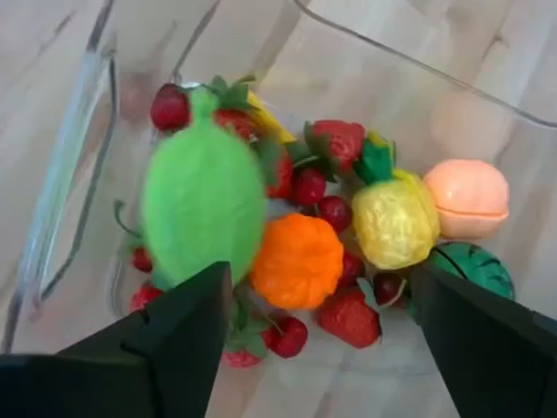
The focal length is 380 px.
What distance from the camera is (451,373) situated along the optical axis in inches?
3.34

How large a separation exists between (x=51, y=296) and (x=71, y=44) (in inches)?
5.06

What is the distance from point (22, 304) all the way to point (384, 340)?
21.2 cm

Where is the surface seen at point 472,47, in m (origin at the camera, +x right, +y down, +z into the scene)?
(0.147, -0.122, 0.279)

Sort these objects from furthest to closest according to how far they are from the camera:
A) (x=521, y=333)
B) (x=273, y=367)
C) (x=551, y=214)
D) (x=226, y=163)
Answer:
(x=551, y=214) > (x=273, y=367) > (x=226, y=163) > (x=521, y=333)

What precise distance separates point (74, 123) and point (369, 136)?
0.525ft

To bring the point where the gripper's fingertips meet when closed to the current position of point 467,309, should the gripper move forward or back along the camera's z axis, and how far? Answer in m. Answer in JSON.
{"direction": "back", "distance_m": 0.031}

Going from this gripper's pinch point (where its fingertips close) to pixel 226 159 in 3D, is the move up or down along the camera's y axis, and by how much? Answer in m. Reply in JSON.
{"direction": "up", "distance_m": 0.039}

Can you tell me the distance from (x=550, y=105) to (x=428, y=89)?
126 millimetres

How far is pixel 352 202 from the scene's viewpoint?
21.7 cm

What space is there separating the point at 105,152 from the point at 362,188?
0.149m

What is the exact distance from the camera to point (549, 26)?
305 mm

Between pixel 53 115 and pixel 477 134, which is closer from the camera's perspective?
pixel 53 115

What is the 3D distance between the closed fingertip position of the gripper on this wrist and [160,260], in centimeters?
6.5

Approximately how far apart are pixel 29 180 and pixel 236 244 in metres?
0.118

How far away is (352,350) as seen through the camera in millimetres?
242

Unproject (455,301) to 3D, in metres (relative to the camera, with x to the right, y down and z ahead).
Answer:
(0.040, 0.021, 0.083)

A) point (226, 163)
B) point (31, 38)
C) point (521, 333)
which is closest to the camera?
point (521, 333)

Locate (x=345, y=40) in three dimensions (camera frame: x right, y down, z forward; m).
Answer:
(0.044, -0.110, 0.244)

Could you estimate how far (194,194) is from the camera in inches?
5.46

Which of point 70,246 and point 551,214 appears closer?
point 70,246

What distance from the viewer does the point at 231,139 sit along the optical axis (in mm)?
149

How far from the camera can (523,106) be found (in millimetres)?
295

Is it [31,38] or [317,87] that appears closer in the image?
[31,38]

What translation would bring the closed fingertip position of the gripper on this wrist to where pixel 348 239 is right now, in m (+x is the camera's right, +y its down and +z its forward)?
(0.028, -0.002, 0.113)

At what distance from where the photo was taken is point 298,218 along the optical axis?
0.640ft

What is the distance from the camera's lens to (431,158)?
0.869 feet
